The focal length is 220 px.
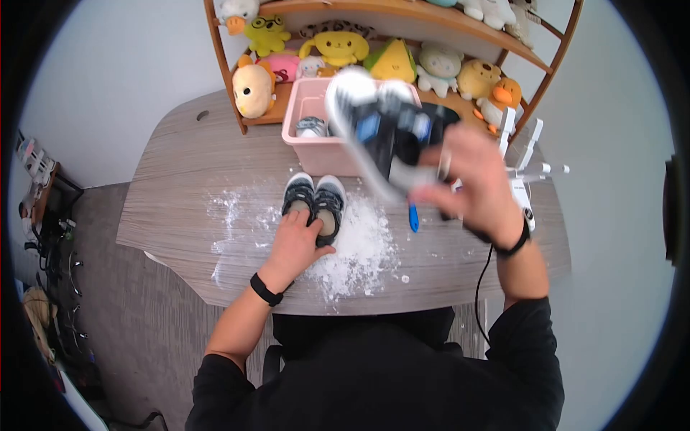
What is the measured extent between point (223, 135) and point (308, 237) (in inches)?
19.80

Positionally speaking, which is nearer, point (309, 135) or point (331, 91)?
point (331, 91)

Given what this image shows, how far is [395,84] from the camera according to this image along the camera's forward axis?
25.9cm

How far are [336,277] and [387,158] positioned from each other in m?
0.36

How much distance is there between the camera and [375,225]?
1.817ft

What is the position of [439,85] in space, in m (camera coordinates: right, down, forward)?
(0.363, -0.489, 0.698)

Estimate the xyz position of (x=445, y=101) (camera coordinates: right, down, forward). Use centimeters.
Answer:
(39.0, -43.1, 72.1)

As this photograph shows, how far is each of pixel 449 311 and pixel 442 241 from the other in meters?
0.25

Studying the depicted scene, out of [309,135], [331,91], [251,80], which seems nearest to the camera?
[331,91]

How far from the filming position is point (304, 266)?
0.41 meters

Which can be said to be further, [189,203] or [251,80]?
[189,203]

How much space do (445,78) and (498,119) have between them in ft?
0.82

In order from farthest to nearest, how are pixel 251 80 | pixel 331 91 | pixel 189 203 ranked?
1. pixel 189 203
2. pixel 251 80
3. pixel 331 91

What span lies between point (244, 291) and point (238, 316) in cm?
5.1

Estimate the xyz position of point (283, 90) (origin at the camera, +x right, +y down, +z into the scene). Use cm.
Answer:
(-22.2, -42.9, 67.7)

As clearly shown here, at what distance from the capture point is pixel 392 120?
0.672ft

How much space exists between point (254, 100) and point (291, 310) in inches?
21.90

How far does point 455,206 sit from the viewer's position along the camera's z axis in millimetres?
217

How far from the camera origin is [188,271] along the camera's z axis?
472mm

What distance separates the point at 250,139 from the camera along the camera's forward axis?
626mm

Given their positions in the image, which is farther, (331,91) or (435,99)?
(435,99)

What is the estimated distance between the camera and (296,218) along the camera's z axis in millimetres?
452

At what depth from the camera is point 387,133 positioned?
0.21m
